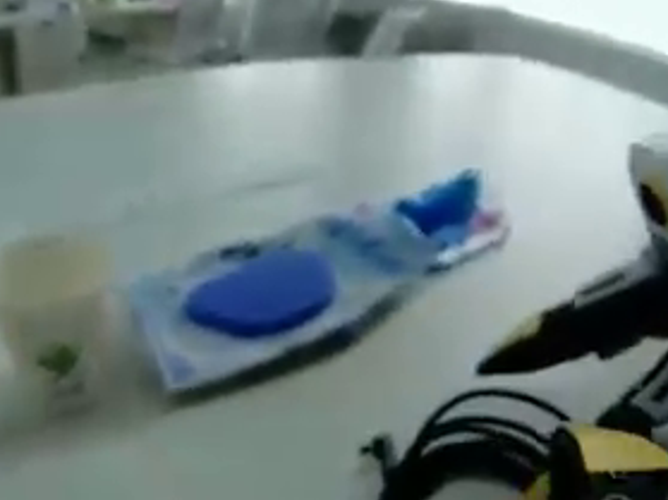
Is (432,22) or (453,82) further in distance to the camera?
(432,22)

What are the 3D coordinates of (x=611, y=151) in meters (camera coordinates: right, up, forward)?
(0.520, 0.168, 0.828)

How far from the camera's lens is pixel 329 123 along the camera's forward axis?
75.9 cm

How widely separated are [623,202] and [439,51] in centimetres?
234.8

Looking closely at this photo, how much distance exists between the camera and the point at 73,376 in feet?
0.775

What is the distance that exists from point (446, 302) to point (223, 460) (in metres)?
0.212

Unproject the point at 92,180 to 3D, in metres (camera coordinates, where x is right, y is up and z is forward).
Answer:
(-0.263, 0.075, 0.508)

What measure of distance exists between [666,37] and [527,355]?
7.488ft

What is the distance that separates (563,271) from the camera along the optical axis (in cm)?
44.1

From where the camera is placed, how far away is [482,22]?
244.3cm

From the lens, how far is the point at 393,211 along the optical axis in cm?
42.5

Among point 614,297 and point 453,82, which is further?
point 453,82

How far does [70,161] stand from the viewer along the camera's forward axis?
54.7cm

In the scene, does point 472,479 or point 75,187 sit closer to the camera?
point 472,479

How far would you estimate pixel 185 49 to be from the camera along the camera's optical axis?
7.920 ft

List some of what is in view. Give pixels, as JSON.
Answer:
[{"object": "cable", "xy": [470, 484]}]

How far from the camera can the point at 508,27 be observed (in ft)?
7.701

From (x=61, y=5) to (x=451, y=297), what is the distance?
3.339 m
